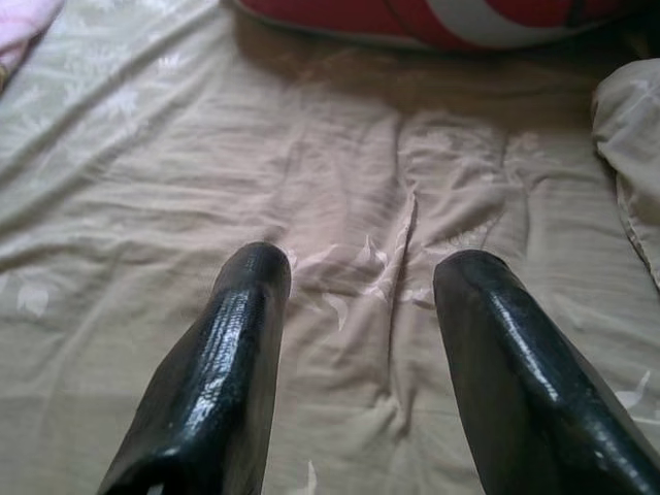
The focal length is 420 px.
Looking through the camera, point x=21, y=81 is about 547 mm away.
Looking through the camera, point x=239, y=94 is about 568 mm away.
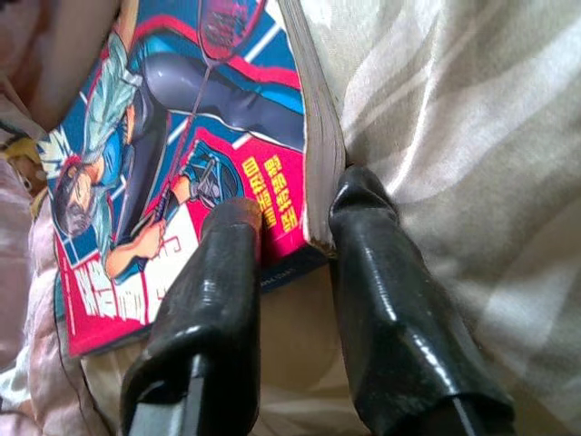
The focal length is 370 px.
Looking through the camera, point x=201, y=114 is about 138 mm away.
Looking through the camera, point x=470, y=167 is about 77 mm away.
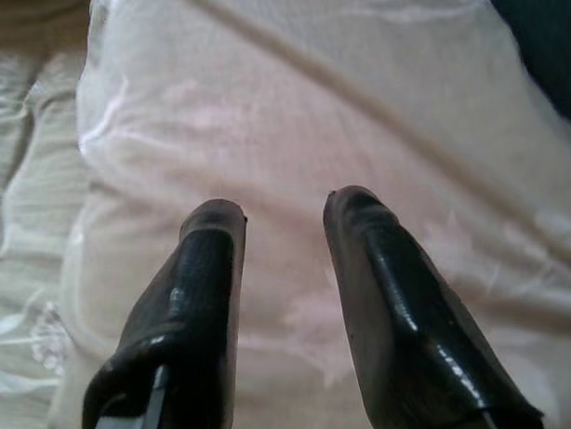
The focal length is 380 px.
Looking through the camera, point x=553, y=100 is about 277 mm away.
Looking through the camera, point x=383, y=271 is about 63 mm away.
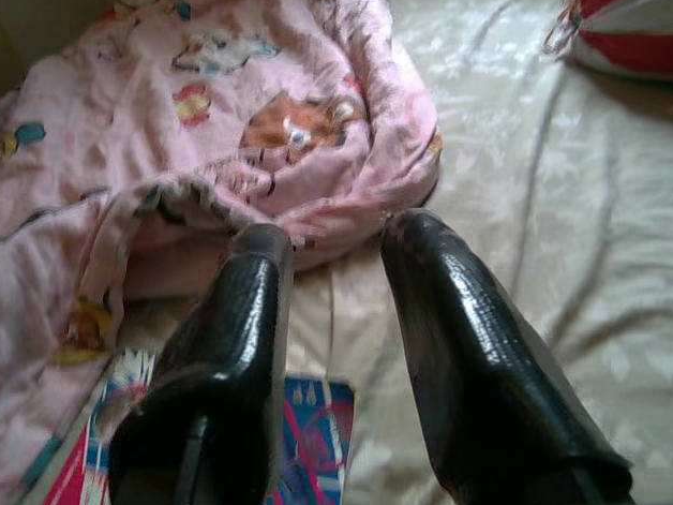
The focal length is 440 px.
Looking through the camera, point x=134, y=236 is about 389 mm away.
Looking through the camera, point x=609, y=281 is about 427 mm away.
